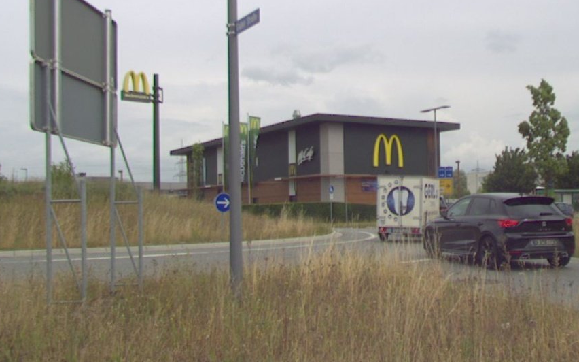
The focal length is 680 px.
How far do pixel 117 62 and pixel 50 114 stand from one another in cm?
217

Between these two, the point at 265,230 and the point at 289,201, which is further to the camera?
the point at 289,201

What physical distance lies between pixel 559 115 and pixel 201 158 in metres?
29.6

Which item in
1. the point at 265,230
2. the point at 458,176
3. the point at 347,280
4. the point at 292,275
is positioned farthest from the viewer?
the point at 458,176

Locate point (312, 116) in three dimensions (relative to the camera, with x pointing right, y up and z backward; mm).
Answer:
(2184, 5496, -59994)

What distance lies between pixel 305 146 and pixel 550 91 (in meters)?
39.6

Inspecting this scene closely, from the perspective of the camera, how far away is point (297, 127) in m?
63.0

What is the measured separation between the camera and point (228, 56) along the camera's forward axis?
7919 mm

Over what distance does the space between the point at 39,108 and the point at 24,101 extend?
0.48 m

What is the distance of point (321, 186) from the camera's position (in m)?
62.4

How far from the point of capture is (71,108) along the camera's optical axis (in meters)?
7.80

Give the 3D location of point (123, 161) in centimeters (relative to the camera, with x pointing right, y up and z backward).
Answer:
(-205, 24, -873)

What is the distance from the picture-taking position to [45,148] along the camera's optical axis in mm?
7093

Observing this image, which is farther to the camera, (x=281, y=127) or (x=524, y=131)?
(x=281, y=127)

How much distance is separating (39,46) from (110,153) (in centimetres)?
185

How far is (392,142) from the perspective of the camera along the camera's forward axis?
64654mm

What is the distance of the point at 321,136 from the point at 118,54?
53.5 metres

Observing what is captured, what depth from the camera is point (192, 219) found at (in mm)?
23996

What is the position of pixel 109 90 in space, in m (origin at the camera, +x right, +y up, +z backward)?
(-2.18, 1.08, -8.66)

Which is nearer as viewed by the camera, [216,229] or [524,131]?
[216,229]

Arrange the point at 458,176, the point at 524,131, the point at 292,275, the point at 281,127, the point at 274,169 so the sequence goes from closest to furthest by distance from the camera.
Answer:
the point at 292,275, the point at 524,131, the point at 458,176, the point at 281,127, the point at 274,169

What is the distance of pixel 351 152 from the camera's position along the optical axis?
6265cm

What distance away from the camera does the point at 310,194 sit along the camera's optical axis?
64462 mm
